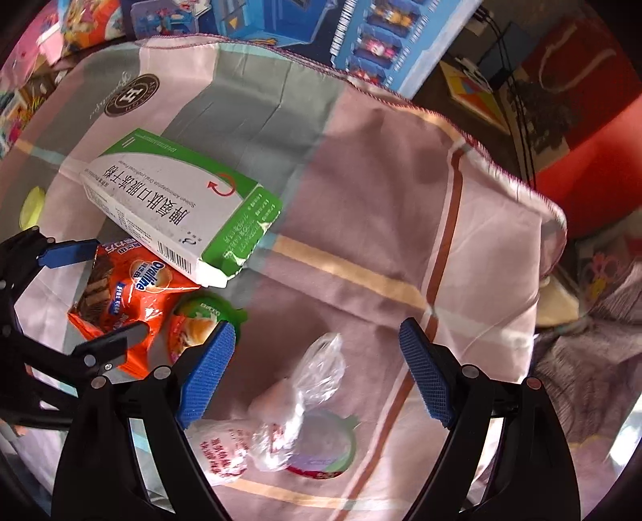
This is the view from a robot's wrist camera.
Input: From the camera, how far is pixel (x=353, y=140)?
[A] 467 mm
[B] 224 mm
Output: [B]
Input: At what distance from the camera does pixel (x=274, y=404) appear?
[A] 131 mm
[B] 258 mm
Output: [A]
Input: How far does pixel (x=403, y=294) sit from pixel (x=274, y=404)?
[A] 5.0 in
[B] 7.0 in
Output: [A]
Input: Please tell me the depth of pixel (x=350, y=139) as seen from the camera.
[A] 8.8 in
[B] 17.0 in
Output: [A]
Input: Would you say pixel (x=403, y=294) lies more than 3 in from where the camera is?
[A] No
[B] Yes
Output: [B]
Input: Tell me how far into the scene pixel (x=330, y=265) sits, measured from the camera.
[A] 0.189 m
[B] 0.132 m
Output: [A]
